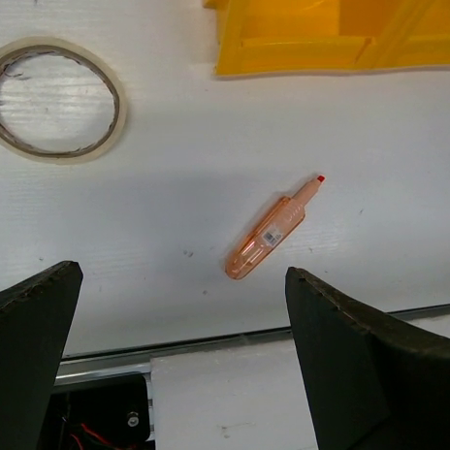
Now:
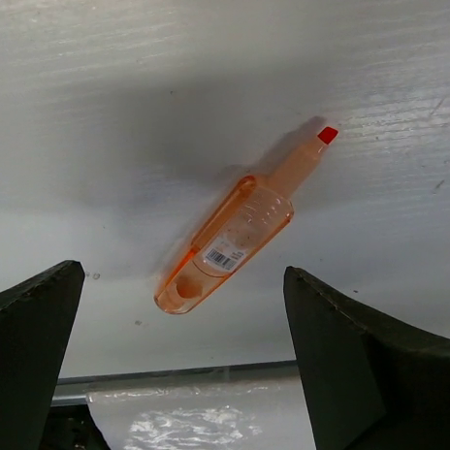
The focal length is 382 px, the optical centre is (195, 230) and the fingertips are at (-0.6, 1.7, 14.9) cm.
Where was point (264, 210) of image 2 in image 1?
[292, 212]
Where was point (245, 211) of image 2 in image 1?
[285, 212]
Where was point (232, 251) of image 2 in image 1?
[276, 233]
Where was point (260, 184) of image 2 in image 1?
[292, 199]
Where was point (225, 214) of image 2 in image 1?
[274, 213]
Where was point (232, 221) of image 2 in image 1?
[278, 216]
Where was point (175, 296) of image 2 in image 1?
[238, 265]
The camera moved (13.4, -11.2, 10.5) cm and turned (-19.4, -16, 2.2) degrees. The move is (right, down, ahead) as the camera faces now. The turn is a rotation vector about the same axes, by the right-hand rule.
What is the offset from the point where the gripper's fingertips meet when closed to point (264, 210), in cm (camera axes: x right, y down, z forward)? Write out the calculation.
In image 1: (292, 212)
Lens distortion: small
With the camera's turn undone = (292, 212) rotated by (19.4, 16, -2.2) degrees = (430, 55)
Disparity in x = 430 - 264 = 166 px
Pixels from centre = 430 - 195 = 235 px
Depth = (focal length * move right - pixels from centre * move ahead) / disparity = (382 * 13.4 - 235 * 10.5) / 166 = (5118.8 - 2467.5) / 166 = 2651.3 / 166 = 16.0 cm
Right of the camera = (x - centre x) * depth / focal length = (264 - 195) * 16.0 / 382 = 2.9 cm
Down from the camera = (y - centre y) * depth / focal length = (210 - 230) * 16.0 / 382 = -0.8 cm
Offset = (right, down, depth) - fingertips = (2.9, -0.8, 16.0) - (-0.6, 1.7, 14.9) = (3.5, -2.5, 1.1) cm
Between the fingers? no
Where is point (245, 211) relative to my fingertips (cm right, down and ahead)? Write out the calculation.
In image 1: (285, 212)
Lens distortion: small
With the camera's turn undone = (285, 212) rotated by (19.4, 16, -2.2) degrees = (420, 56)
Disparity in x = 420 - 245 = 175 px
Pixels from centre = 420 - 195 = 225 px
Depth = (focal length * move right - pixels from centre * move ahead) / disparity = (382 * 13.4 - 225 * 10.5) / 175 = (5118.8 - 2362.5) / 175 = 2756.3 / 175 = 15.8 cm
Right of the camera = (x - centre x) * depth / focal length = (245 - 195) * 15.8 / 382 = 2.1 cm
Down from the camera = (y - centre y) * depth / focal length = (211 - 230) * 15.8 / 382 = -0.8 cm
Offset = (right, down, depth) - fingertips = (2.1, -0.8, 15.8) - (-0.6, 1.7, 14.9) = (2.7, -2.5, 0.9) cm
Between the fingers? no
